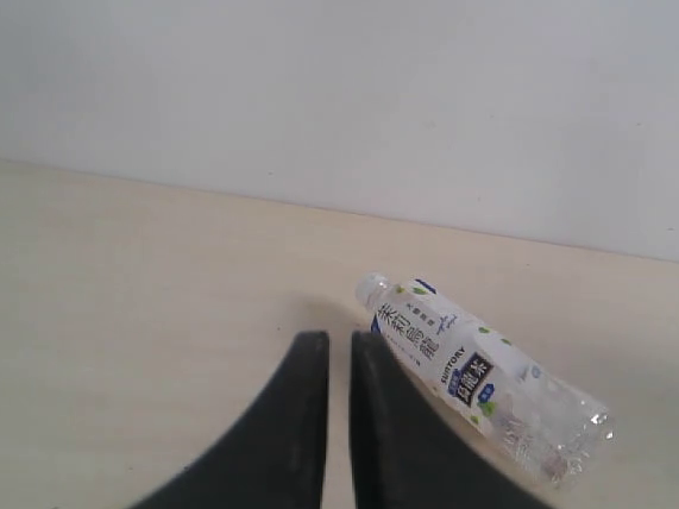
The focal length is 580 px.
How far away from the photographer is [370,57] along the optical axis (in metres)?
0.608

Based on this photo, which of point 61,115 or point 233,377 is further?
point 61,115

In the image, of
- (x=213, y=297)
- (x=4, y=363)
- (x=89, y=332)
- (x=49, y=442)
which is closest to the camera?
(x=49, y=442)

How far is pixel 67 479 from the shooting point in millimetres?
333

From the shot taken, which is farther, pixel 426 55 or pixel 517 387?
pixel 426 55

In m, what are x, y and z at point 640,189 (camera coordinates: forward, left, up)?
(0.699, -0.358, 0.078)

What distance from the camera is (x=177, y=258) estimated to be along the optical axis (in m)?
0.553

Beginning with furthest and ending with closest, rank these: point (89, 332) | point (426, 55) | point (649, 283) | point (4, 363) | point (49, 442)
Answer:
1. point (649, 283)
2. point (426, 55)
3. point (89, 332)
4. point (4, 363)
5. point (49, 442)

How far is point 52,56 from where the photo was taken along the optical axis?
1.986ft

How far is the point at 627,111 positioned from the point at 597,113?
0.033 m

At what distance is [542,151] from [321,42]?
11.10 inches

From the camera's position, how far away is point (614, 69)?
0.619 m

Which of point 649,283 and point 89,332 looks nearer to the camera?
point 89,332

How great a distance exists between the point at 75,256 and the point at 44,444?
0.709ft

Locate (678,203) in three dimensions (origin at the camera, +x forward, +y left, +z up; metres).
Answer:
(0.711, -0.409, 0.062)

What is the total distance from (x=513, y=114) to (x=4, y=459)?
55.9 cm

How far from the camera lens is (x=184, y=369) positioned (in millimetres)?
424

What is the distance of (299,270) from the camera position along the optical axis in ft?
1.880

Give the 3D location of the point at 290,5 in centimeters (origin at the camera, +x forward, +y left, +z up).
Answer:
(57.7, 4.9, 25.1)

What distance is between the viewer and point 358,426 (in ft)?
0.361

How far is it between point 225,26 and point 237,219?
0.202 meters

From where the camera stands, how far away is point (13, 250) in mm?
517

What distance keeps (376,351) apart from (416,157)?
0.586m
